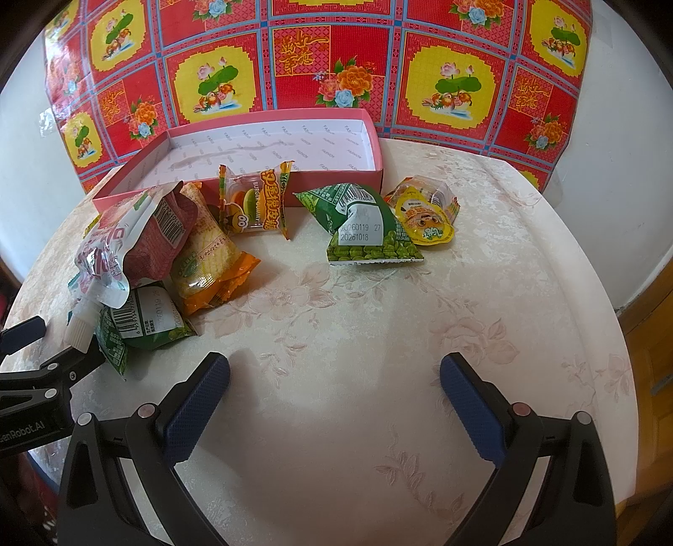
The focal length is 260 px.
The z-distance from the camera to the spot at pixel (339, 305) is 13 cm.
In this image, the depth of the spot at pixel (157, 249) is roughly 10 cm.
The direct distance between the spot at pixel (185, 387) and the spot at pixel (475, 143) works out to 39 cm.
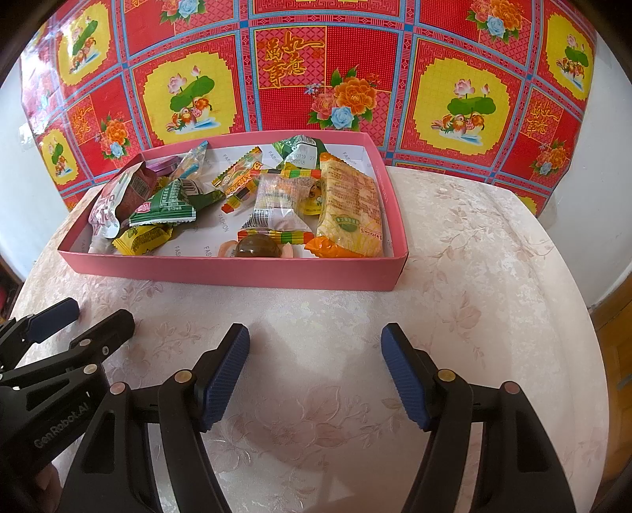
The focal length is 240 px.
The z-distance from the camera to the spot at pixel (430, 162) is 24 cm.
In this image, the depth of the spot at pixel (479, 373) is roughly 10 cm.
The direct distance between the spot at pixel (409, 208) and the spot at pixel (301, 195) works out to 10 cm.
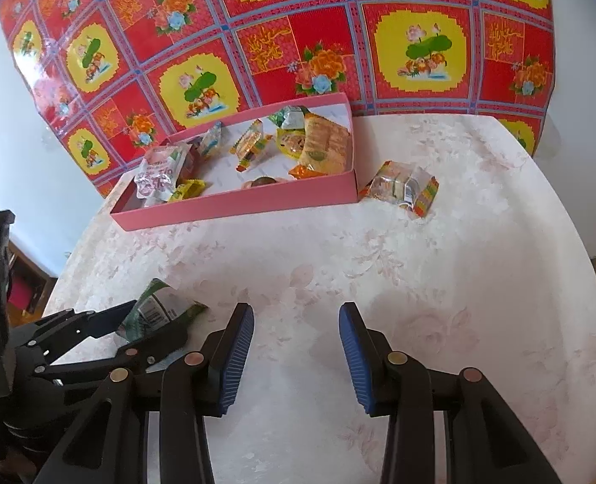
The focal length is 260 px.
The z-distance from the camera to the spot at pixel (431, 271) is 15 cm.
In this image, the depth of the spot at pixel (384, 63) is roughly 24 cm.
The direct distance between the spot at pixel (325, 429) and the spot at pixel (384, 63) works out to 35 cm.
